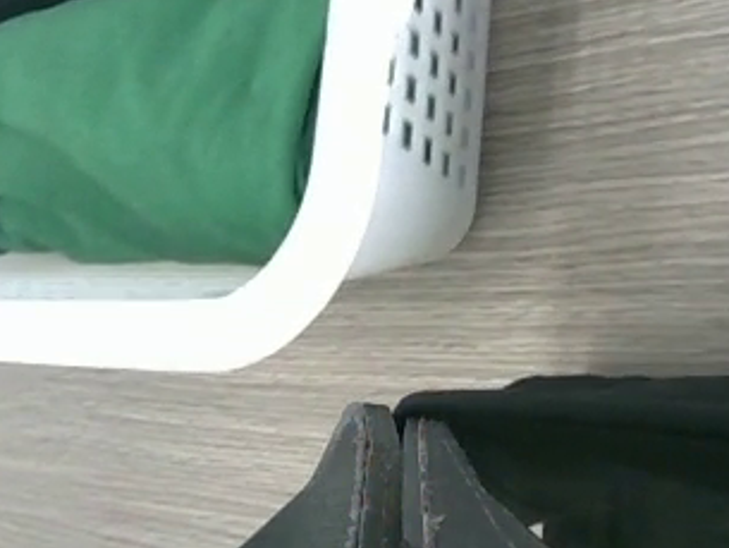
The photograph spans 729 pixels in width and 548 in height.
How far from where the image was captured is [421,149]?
218mm

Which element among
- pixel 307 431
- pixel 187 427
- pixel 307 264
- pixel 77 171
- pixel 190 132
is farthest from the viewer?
pixel 187 427

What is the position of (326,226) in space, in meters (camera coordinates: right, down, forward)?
(-0.007, -0.008, 0.166)

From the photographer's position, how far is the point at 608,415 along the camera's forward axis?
196 mm

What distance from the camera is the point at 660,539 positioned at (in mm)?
200

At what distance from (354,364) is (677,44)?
0.13 metres

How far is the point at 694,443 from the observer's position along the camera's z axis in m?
0.19

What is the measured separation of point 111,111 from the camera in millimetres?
251

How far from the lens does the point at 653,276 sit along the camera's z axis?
0.24m

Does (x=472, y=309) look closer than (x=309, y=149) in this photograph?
No

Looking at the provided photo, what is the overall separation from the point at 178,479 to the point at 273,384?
0.176 feet

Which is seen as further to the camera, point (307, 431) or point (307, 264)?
point (307, 431)

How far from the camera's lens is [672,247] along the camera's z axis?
234 millimetres

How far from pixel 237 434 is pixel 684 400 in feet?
0.54

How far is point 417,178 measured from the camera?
8.53 inches

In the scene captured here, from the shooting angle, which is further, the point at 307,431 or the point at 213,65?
the point at 307,431

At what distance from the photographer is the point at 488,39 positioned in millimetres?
275

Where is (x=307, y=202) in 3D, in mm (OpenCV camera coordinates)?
(-10, -13, 168)

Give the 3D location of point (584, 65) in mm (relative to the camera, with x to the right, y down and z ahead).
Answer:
(60, -57, 256)

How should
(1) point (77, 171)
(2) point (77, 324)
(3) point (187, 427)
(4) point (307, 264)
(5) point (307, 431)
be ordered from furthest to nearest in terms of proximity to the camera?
1. (3) point (187, 427)
2. (5) point (307, 431)
3. (1) point (77, 171)
4. (2) point (77, 324)
5. (4) point (307, 264)

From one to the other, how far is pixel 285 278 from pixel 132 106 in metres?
0.10

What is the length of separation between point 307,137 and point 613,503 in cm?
10.9

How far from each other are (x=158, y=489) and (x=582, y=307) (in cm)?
16.9
